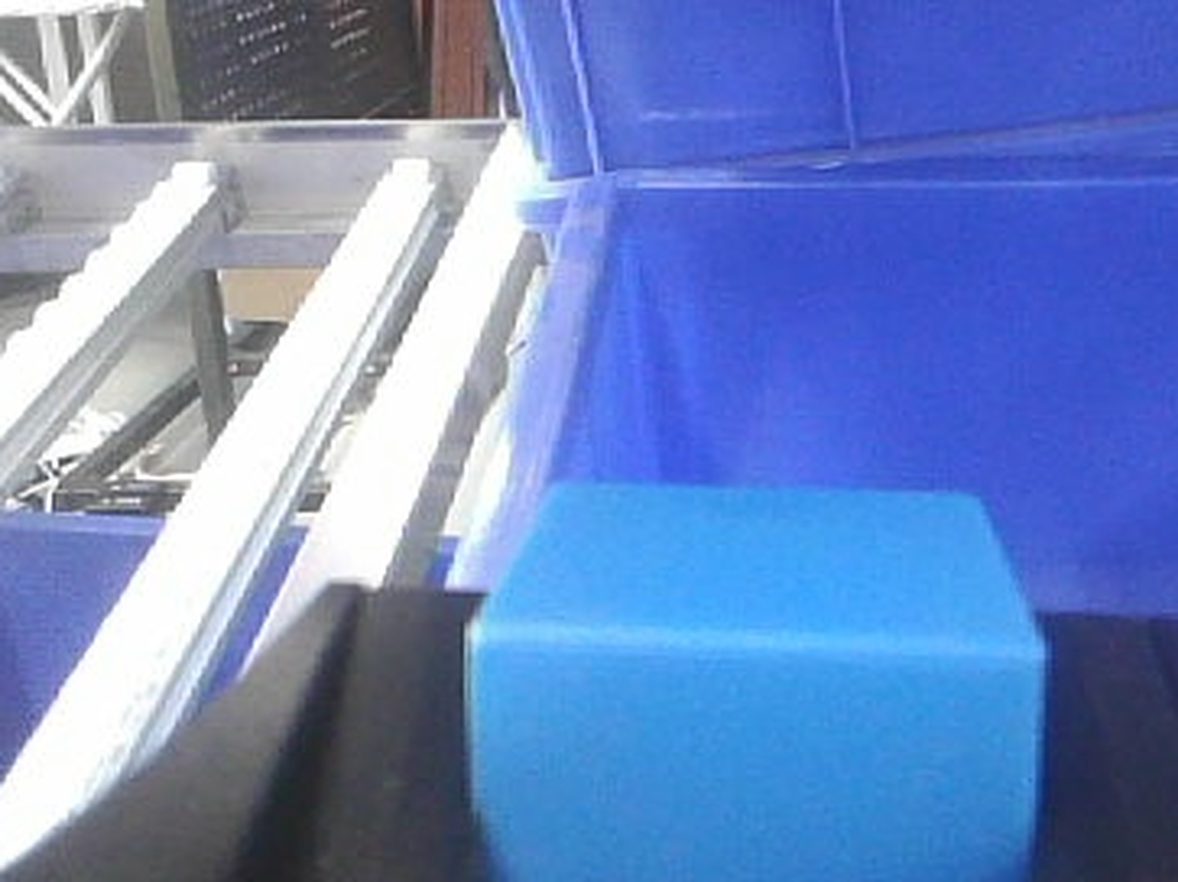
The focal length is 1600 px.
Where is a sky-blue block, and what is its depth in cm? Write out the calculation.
Location: (757, 702)
Opposite edges: (486, 814), (1031, 821)
Size in pixels = √((1031 - 486)² + (821 - 814)²) = 545 px
True size ≈ 3.3 cm
Distance from the camera = focal length · true size / size in pixels = 1600 · 3.3 / 545 = 9.7 cm
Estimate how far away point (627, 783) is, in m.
0.10
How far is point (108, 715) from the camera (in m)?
0.60
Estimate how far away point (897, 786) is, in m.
0.10
